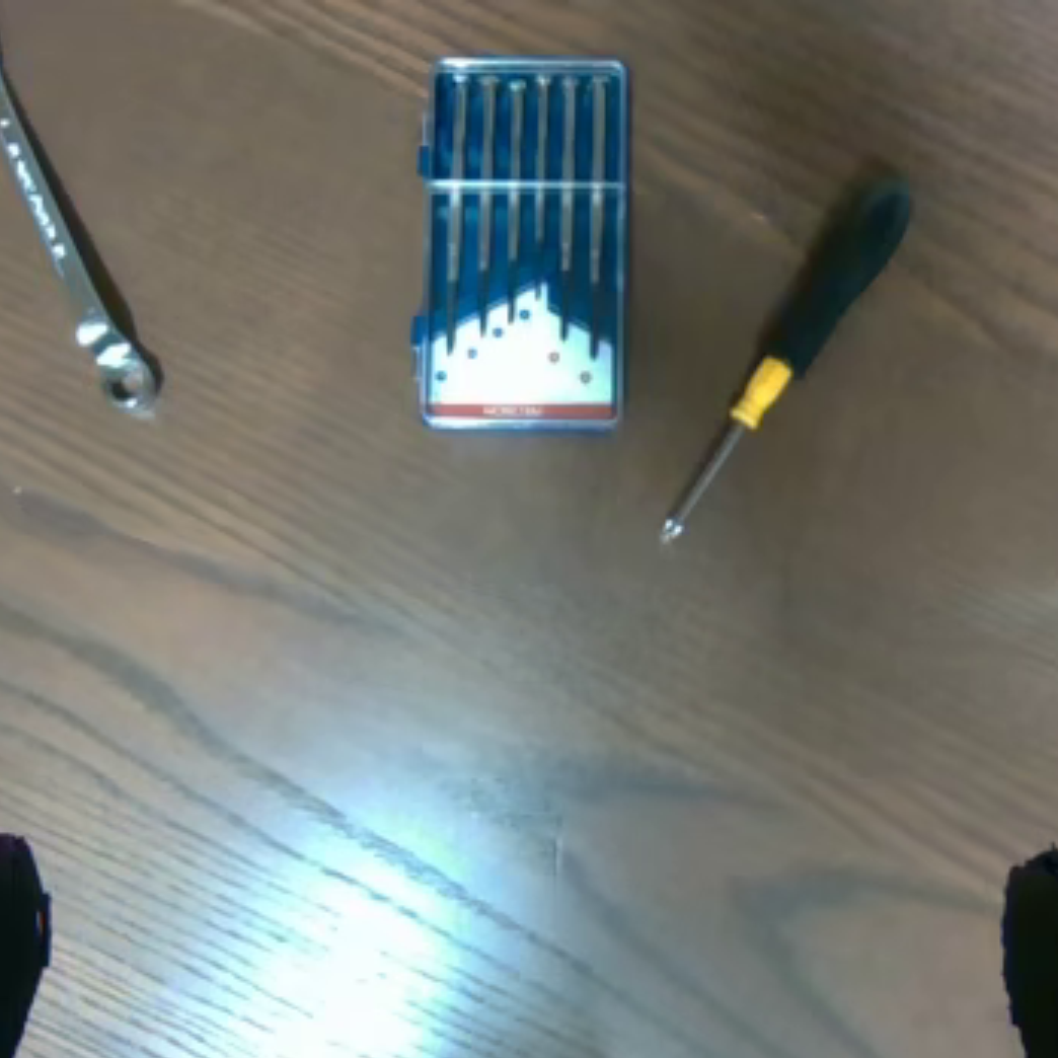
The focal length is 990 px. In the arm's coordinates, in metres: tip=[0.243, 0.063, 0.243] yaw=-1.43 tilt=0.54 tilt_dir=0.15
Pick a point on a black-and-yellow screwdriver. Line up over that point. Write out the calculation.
Black-and-yellow screwdriver: pixel (861, 241)
Spot straight below the gripper: (527, 700)
Gap right in the image ≈ 0.119 m
Gap up in the image ≈ 0.165 m
Image right, in the arm's axes = (cos(yaw), sin(yaw)) = (cos(-1.43), sin(-1.43)) = (0.140, -0.990)
Image up, in the arm's axes = (-sin(yaw), cos(yaw)) = (0.990, 0.140)
Move = gap right × image right + gap up × image up = 0.119 × (0.140, -0.990) + 0.165 × (0.990, 0.140) = (0.180, -0.095) m
Goal = tip + move = (0.243, 0.063) + (0.180, -0.095) = (0.423, -0.032) m
Length of the move = √(0.180² + (-0.095)²) = 0.204 m
Lined up before the move (within 0.02 m)? 0.204 ≥ 0.02, so no
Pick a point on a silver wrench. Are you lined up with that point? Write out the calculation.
Silver wrench: pixel (132, 381)
Spot straight below the gripper: (527, 700)
Gap right in the image ≈ -0.144 m
Gap up in the image ≈ 0.113 m
Image right, in the arm's axes = (cos(yaw), sin(yaw)) = (cos(-1.43), sin(-1.43)) = (0.140, -0.990)
Image up, in the arm's axes = (-sin(yaw), cos(yaw)) = (0.990, 0.140)
Move = gap right × image right + gap up × image up = -0.144 × (0.140, -0.990) + 0.113 × (0.990, 0.140) = (0.092, 0.158) m
Goal = tip + move = (0.243, 0.063) + (0.092, 0.158) = (0.335, 0.221) m
Length of the move = √(0.092² + 0.158²) = 0.183 m
Lined up (within 0.02 m)? 0.183 ≥ 0.02, so no
